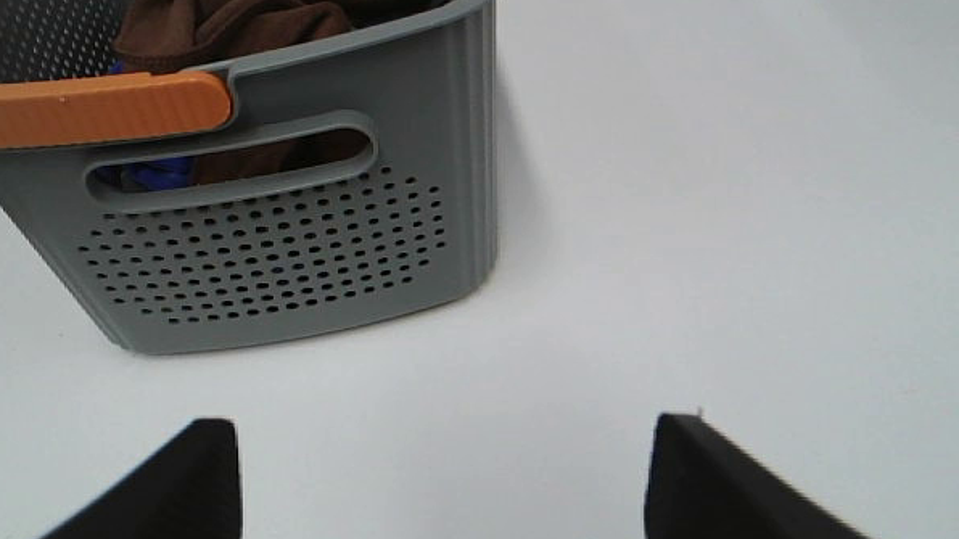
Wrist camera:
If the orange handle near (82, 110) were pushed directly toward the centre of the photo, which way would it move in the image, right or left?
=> right
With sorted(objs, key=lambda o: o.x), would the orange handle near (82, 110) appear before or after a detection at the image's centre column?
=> before
